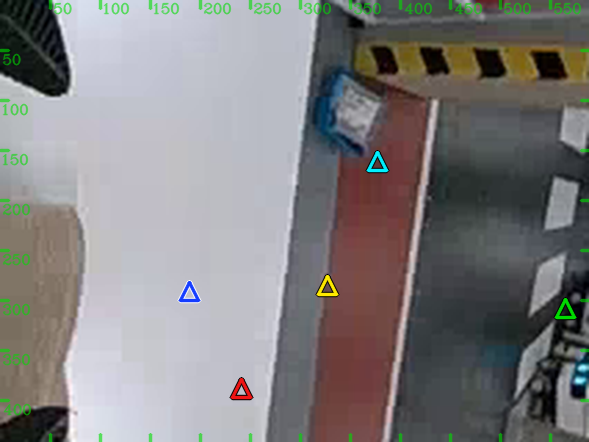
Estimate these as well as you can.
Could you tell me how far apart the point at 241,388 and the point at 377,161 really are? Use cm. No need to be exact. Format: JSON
{"value_cm": 221}

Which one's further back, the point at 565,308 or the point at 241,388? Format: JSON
{"value": "point at 565,308"}

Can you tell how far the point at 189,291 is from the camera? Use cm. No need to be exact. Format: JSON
{"value_cm": 42}

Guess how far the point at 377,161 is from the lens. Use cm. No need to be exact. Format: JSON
{"value_cm": 263}

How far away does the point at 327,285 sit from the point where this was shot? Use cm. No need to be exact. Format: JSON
{"value_cm": 249}

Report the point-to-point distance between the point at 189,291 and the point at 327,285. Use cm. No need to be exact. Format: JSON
{"value_cm": 209}

